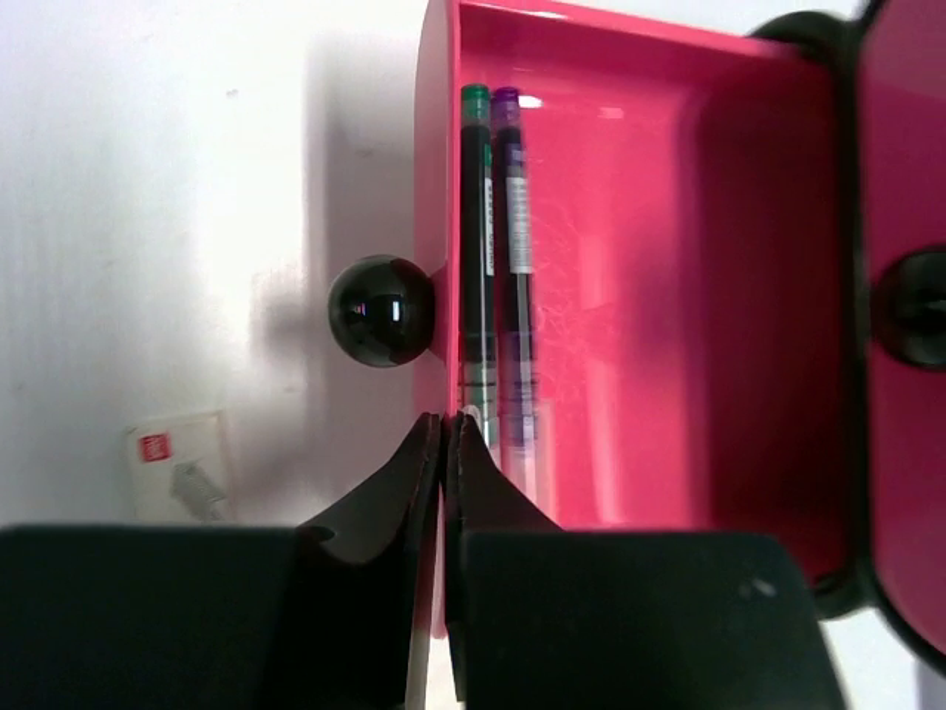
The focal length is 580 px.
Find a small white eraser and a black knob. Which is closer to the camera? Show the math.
Small white eraser: at (175, 454), depth: about 18.9 cm
Black knob: at (382, 296), depth: about 14.7 cm
Comparison: 14.7 < 18.9
Answer: black knob
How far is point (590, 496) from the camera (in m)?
0.198
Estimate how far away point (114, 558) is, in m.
0.033
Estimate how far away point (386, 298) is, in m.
0.147
